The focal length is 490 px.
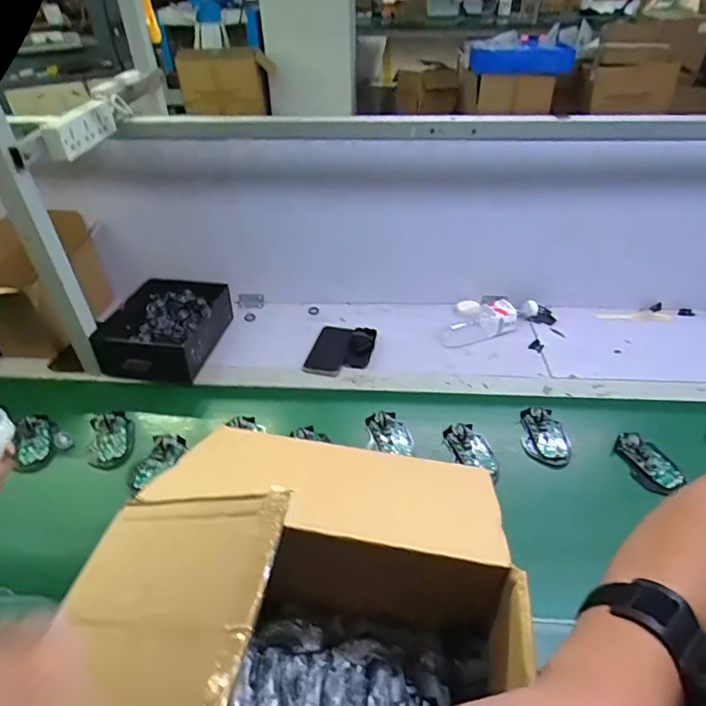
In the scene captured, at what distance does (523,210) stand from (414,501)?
707 millimetres

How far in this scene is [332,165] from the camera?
104.2 cm

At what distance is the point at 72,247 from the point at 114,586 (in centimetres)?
90.6

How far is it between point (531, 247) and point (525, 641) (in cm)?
84.7

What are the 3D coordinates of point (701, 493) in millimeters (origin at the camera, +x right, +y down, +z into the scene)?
(249, 101, 350)

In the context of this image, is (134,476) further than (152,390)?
No

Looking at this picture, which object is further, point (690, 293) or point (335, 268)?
point (335, 268)

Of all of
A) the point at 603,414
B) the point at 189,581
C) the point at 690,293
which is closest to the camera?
the point at 189,581

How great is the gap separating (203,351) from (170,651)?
68.8 centimetres

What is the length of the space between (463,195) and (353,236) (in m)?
0.316

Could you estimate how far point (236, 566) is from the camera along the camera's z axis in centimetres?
34.8

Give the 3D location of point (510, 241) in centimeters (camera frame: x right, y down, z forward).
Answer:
(33.7, -23.9, 104.7)

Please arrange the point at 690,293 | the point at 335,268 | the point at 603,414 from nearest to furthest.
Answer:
the point at 603,414
the point at 690,293
the point at 335,268

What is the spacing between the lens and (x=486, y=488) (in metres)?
0.523

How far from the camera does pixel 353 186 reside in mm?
1087

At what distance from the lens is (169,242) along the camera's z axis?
114.7 cm

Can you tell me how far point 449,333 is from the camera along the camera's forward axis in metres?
0.992

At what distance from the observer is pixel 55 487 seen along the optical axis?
2.505 feet

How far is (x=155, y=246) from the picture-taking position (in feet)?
3.740

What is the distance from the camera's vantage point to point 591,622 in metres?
0.293

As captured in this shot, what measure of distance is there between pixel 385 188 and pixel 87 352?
2.241 ft

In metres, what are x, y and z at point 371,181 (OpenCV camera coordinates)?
(0.040, -0.369, 1.055)
